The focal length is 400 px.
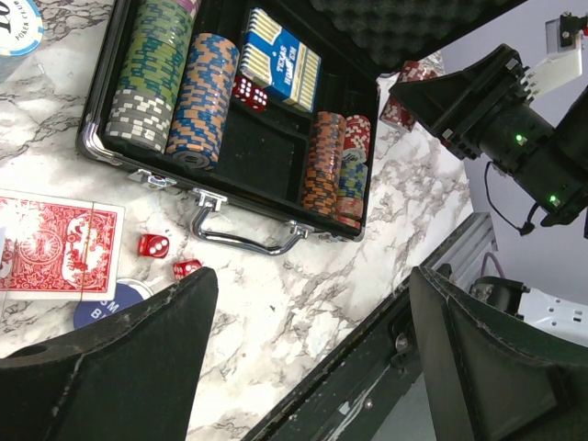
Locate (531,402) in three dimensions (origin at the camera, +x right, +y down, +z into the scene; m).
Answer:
(0.037, 0.029, 0.058)

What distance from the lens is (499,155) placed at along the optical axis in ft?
1.144

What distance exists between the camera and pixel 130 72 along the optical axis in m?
0.286

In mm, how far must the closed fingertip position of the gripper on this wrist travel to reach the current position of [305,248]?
296

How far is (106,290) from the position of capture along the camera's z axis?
10.99 inches

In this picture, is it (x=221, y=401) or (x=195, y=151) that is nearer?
(x=195, y=151)

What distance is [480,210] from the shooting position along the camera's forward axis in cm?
79.0

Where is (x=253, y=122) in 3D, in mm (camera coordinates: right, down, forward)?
(-38, -95, 392)

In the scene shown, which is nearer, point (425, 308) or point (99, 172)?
point (425, 308)

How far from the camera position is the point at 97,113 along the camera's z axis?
0.903ft

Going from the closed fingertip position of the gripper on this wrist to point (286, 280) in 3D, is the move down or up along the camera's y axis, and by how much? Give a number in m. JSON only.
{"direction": "down", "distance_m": 0.043}

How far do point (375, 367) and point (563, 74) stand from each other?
39.9cm

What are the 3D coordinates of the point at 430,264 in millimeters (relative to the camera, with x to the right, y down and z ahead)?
(226, 72, 636)

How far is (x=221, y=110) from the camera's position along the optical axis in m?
0.324

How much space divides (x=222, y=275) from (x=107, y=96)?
0.173 m

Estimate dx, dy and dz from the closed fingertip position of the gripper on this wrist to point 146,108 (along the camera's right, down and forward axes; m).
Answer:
(-0.108, -0.097, 0.134)

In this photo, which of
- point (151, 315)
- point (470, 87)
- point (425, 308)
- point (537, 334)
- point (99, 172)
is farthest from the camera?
point (470, 87)

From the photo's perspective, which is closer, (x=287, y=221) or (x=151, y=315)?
(x=151, y=315)

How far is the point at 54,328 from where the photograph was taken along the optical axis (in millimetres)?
284

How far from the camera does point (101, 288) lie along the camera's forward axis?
0.909 feet

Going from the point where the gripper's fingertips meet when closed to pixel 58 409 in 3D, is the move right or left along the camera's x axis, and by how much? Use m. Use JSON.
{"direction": "left", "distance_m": 0.044}

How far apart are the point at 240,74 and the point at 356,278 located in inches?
10.97

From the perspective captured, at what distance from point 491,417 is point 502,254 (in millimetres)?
833

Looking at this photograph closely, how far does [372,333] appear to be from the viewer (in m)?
0.517

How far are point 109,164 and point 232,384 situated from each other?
219mm

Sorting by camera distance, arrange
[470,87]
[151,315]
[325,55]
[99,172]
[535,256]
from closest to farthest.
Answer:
[151,315] < [99,172] < [470,87] < [325,55] < [535,256]

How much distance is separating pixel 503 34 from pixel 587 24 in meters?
0.383
